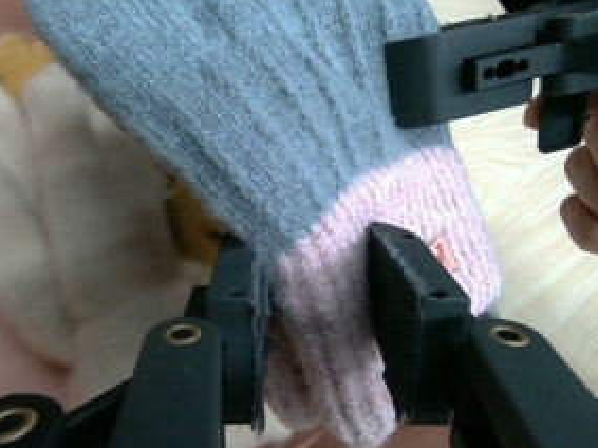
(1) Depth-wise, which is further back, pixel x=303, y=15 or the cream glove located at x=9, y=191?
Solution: The cream glove located at x=9, y=191
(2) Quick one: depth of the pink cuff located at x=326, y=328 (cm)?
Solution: ~9.0 cm
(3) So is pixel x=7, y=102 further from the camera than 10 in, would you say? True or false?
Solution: False
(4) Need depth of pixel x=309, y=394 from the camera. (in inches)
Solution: ~3.8 in
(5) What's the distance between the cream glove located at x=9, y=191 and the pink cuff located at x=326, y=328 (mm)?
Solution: ~150 mm
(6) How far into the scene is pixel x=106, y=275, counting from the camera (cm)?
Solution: ~17.1 cm
